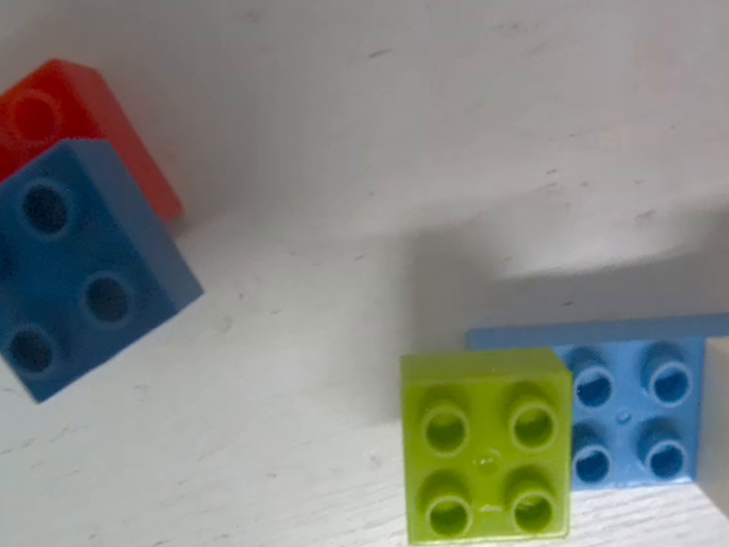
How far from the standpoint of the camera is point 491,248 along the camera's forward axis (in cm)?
15.8

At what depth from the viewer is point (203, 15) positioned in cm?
15.4

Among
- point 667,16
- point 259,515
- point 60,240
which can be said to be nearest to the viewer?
point 60,240

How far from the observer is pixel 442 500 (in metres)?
0.127

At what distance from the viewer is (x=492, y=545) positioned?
0.554ft

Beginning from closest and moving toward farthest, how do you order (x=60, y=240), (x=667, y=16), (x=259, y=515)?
(x=60, y=240) → (x=667, y=16) → (x=259, y=515)

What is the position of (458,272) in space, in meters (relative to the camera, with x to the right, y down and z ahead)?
(0.022, 0.001, 0.159)

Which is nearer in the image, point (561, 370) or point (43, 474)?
point (561, 370)

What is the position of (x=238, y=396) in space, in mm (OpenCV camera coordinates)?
(-28, 28, 165)

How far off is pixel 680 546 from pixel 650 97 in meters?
0.101

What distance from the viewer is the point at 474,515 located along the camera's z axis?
5.03 inches

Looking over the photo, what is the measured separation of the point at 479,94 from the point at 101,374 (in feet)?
0.334

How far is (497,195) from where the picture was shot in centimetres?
15.6

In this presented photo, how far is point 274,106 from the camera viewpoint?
0.156 m

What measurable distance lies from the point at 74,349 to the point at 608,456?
0.102m

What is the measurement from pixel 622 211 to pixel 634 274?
0.53 inches

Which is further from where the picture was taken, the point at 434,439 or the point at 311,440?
the point at 311,440

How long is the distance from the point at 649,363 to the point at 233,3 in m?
0.106

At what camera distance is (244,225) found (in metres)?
0.160

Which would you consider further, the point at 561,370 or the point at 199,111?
the point at 199,111

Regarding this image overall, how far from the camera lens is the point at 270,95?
15.6 cm

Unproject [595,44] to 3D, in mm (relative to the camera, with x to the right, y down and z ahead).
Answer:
(48, -42, 150)

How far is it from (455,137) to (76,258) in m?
0.077
